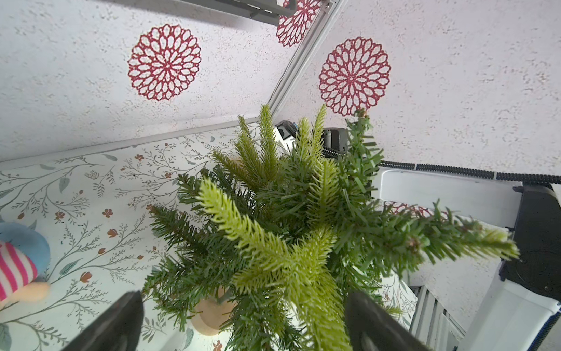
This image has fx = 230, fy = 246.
The camera's distance to point (60, 70) comes out to 33.4cm.
Point (264, 257) has a depth from the camera of 13.3cm.
From the lens, point (453, 159) is about 64.7cm away.
Point (22, 211) sits 31.7cm from the camera.
Between point (410, 229) and point (511, 26), the object deeper in the scene is point (511, 26).
From point (264, 257) to point (89, 187) it is 44.1cm.
Point (89, 187) sits 39.3cm from the camera.
